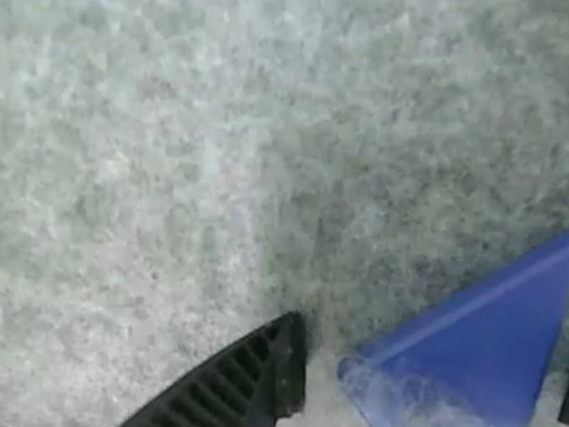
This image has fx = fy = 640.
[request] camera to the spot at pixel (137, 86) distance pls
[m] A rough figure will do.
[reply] 0.11 m
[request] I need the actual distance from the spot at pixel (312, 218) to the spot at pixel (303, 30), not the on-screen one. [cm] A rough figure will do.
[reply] 3 cm
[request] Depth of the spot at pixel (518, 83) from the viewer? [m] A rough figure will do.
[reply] 0.10 m
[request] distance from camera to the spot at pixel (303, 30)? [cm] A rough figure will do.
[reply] 10 cm
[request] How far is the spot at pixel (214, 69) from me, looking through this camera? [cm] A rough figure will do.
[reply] 10 cm
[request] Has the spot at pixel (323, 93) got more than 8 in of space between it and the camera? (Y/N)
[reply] N
